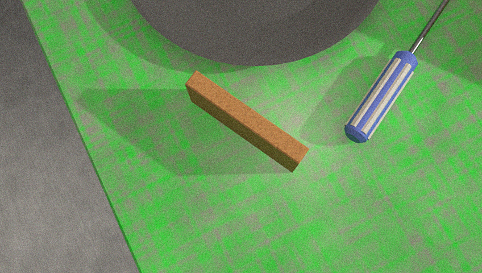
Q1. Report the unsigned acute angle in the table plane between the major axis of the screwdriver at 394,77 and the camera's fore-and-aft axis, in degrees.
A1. 36

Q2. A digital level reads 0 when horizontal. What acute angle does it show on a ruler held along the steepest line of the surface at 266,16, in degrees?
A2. 0

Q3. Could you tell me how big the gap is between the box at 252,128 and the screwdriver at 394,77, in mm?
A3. 34

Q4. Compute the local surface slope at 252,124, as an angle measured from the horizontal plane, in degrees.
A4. 0

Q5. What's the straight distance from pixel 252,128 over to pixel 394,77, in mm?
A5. 108

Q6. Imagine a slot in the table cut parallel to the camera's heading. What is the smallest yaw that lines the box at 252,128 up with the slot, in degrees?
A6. 53

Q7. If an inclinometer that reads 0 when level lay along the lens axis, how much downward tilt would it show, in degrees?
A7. 77

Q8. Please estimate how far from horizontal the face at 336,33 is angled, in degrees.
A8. 22

